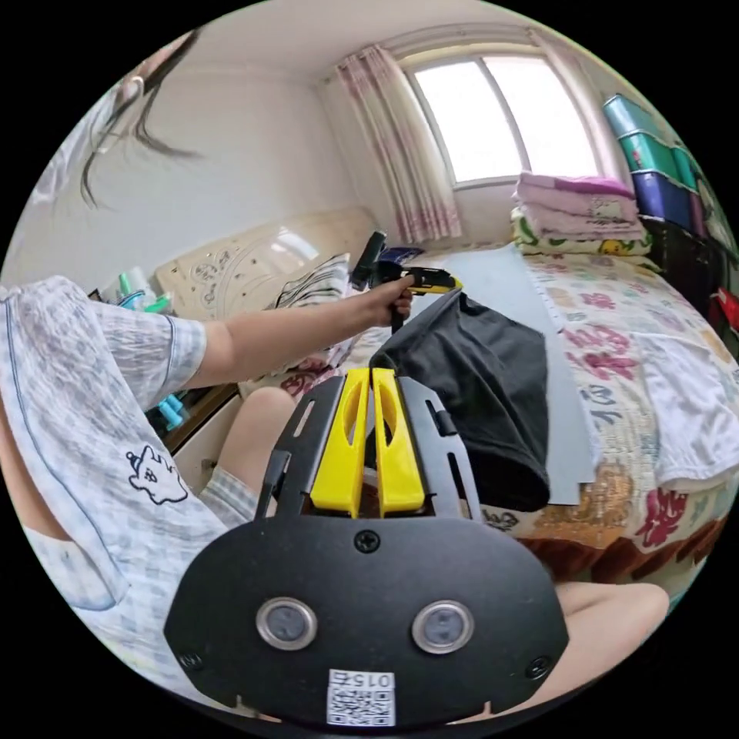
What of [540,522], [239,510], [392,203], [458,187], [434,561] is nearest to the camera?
[434,561]

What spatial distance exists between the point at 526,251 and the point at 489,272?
419 mm

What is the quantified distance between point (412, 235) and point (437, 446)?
78.26 inches

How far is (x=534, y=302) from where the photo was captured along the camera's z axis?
0.489 m

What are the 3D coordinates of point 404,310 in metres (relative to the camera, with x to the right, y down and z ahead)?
(0.066, -0.117, 0.381)

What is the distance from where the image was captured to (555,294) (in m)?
0.504

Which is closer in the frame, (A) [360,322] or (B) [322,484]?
(B) [322,484]

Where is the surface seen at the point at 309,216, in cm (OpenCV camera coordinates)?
(-41.7, -111.6, 126.0)

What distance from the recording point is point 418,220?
4.878ft

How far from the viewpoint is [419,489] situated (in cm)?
6.1

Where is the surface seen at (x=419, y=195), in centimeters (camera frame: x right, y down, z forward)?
(40.4, -140.5, 132.6)

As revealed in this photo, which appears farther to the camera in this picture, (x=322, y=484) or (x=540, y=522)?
(x=540, y=522)

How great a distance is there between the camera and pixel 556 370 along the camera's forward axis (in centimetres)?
29.3

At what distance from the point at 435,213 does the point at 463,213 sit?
0.745 ft

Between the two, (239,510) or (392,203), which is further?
(392,203)

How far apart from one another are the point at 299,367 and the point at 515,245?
1.342 metres

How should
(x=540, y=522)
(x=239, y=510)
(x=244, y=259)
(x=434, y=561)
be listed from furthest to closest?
(x=244, y=259)
(x=239, y=510)
(x=540, y=522)
(x=434, y=561)

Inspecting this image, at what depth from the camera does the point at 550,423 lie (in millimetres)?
231

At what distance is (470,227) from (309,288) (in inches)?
63.13

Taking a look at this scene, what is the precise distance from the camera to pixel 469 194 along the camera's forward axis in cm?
120.3

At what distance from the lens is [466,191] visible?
47.12 inches

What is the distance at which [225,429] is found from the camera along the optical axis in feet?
1.953

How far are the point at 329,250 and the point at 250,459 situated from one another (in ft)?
4.851
